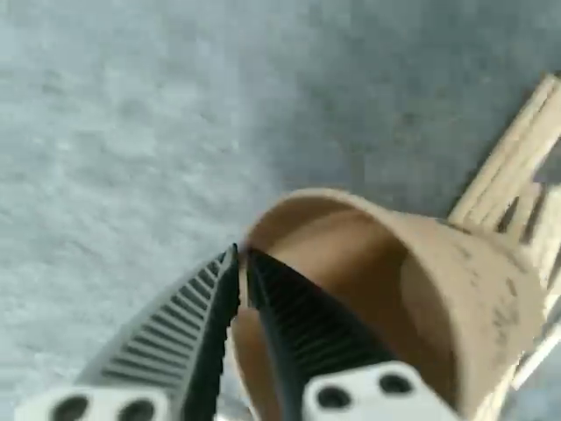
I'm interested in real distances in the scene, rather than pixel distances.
Question: From the spot at pixel (295,20), how far is the spot at pixel (168,39)? Roughly is fine.
Answer: Approx. 41 millimeters

Question: How far does the camera sit from the spot at pixel (95,71)? Roughly is fine.
Answer: Approx. 134 millimeters

Question: Does the camera see the spot at pixel (31,301) at a greater distance than the spot at pixel (295,20)? Write 1 for yes and 0 for no.
Answer: 1

Question: For the spot at pixel (185,383) and the spot at pixel (431,153), which is farther from the camera?
Answer: The spot at pixel (431,153)

